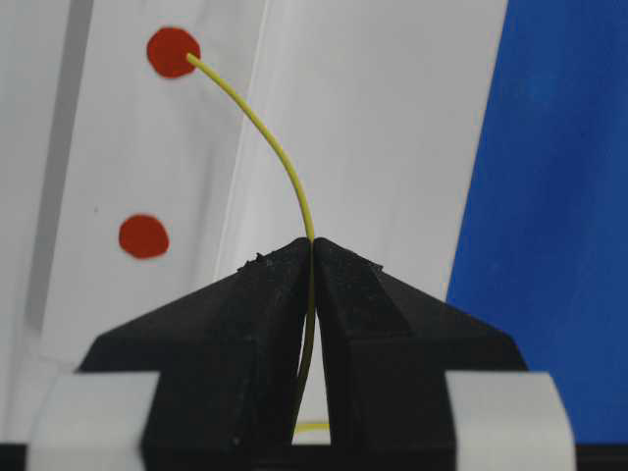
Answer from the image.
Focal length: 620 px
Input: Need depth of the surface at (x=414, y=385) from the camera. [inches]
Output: It's roughly 2.8 in from the lens.
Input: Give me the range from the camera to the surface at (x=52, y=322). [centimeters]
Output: About 21.4 cm.
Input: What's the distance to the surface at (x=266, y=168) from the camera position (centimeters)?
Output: Maybe 23.4 cm.
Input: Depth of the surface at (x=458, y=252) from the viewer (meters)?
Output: The camera is 0.245 m from the surface at (x=458, y=252).
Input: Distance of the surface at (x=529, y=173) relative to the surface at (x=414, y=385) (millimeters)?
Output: 193 mm
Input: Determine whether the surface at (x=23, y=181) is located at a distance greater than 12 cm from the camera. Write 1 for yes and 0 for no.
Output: 1
